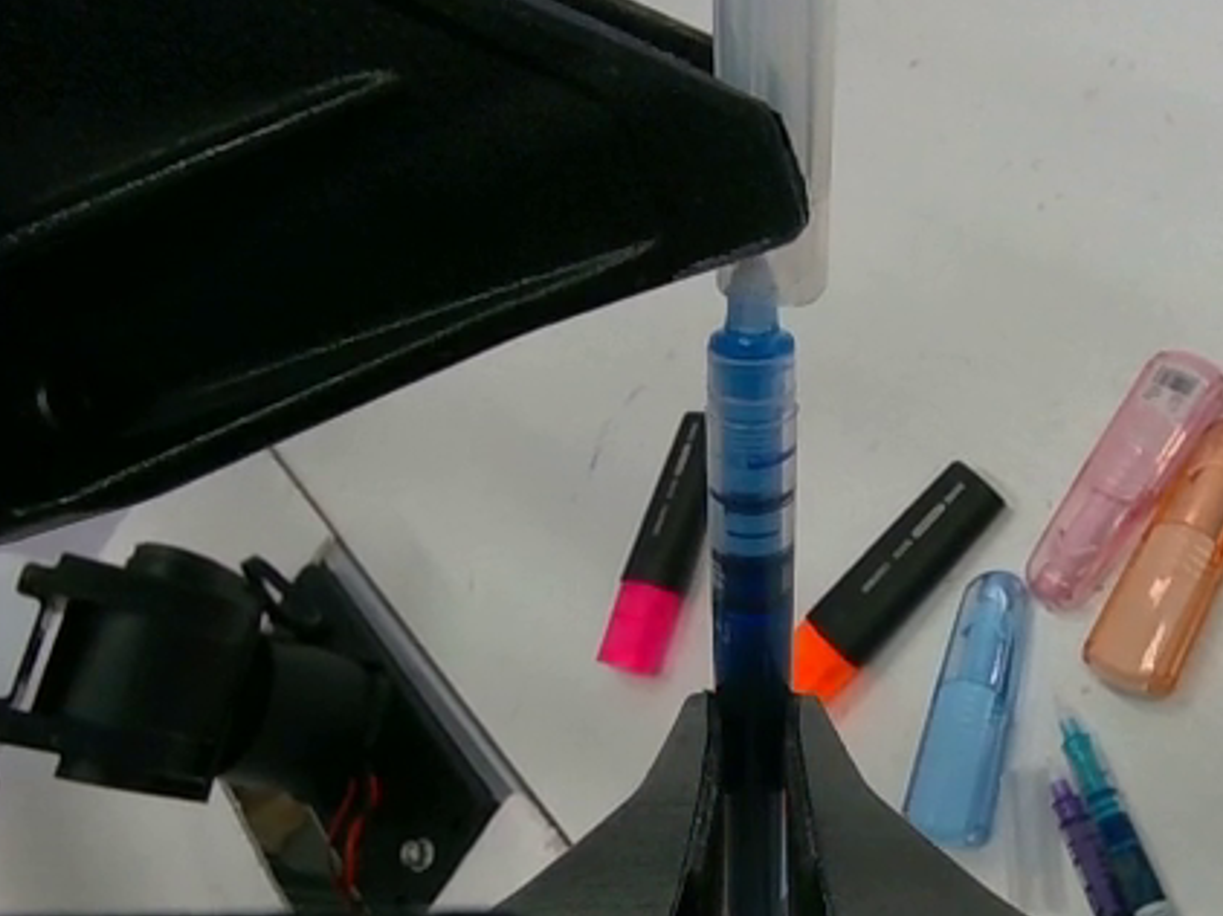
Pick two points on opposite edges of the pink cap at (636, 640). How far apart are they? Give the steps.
Actual span ≈ 3.3 cm
Edges: (626, 671), (655, 586)
Span in pixels = √((655 - 626)² + (671 - 586)²) = 90 px
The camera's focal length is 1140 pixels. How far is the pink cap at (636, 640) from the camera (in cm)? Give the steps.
Depth = focal length · actual span / span in pixels = 1140 · 3.3 / 90 = 41.8 cm
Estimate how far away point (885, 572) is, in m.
0.372
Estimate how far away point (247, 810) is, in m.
0.537
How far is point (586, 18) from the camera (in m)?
0.100
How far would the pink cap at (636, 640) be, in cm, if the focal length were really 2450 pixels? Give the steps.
Depth = focal length · actual span / span in pixels = 2450 · 3.3 / 90 = 89.8 cm
